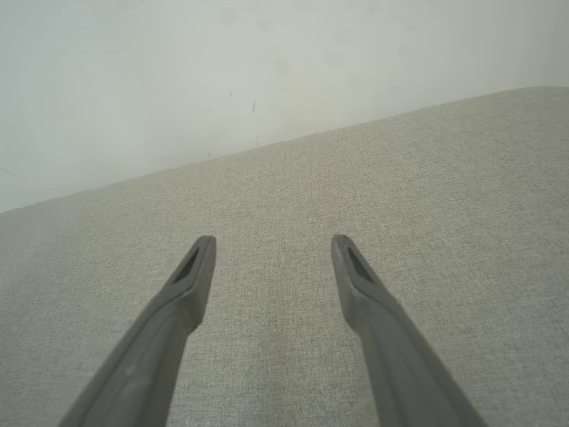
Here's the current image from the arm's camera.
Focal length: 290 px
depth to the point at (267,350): 0.177 m
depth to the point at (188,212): 0.300 m
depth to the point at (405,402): 0.056 m
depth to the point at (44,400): 0.187 m
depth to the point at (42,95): 0.501 m
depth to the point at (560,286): 0.165 m
